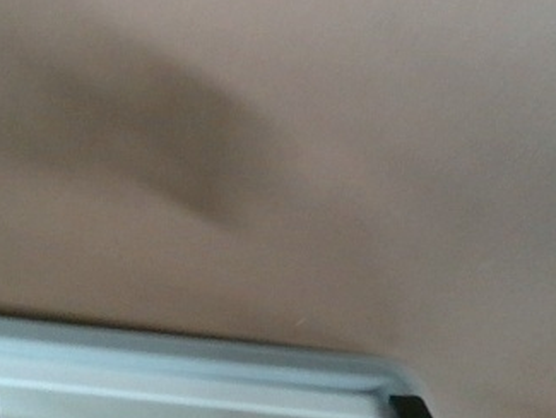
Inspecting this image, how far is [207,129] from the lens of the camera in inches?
8.34

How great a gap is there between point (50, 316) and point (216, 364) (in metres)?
0.066

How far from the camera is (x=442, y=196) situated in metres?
0.234

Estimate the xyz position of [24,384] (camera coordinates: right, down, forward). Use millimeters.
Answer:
(-88, 61, 227)

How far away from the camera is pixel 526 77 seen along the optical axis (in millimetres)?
212

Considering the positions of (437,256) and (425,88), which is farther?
(437,256)

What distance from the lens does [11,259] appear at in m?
0.233

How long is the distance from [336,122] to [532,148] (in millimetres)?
68

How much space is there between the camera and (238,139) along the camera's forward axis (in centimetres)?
21.5

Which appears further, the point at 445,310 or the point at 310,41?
the point at 445,310

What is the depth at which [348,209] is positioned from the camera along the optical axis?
233 millimetres

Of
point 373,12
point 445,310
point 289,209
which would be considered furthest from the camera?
point 445,310

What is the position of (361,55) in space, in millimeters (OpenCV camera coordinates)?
(25, -47, 203)

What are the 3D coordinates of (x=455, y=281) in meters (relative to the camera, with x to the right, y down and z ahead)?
(0.066, 0.027, 0.255)

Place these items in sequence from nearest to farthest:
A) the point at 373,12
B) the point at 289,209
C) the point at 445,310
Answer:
1. the point at 373,12
2. the point at 289,209
3. the point at 445,310

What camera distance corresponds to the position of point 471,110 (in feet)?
0.709

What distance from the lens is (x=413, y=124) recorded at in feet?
0.712

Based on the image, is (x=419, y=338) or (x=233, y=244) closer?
(x=233, y=244)

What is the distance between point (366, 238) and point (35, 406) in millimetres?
141

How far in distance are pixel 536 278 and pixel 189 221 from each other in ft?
0.435

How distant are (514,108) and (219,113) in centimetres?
9.5

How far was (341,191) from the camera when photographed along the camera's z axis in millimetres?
229
